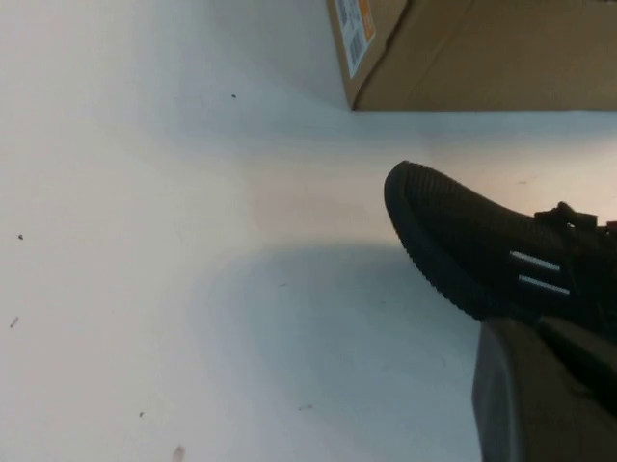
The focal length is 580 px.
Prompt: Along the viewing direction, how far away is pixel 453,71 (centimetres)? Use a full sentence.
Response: From the look of it, pixel 453,71 is 40.4 centimetres from the camera.

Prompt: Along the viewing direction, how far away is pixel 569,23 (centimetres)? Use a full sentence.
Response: From the look of it, pixel 569,23 is 37.3 centimetres from the camera.

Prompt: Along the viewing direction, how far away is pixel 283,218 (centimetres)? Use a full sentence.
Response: From the look of it, pixel 283,218 is 38.8 centimetres from the camera.

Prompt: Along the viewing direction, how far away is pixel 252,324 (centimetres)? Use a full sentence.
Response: From the look of it, pixel 252,324 is 35.6 centimetres from the camera.

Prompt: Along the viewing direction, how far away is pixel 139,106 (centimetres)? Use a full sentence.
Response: From the look of it, pixel 139,106 is 39.3 centimetres from the camera.

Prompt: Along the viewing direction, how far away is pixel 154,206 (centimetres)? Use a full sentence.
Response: From the look of it, pixel 154,206 is 36.9 centimetres from the camera.

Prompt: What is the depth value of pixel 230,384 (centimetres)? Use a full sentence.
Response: The camera depth at pixel 230,384 is 34.0 centimetres.

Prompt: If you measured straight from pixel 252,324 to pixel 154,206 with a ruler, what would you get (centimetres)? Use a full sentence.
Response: Measured in 3D, the distance from pixel 252,324 to pixel 154,206 is 9.7 centimetres.

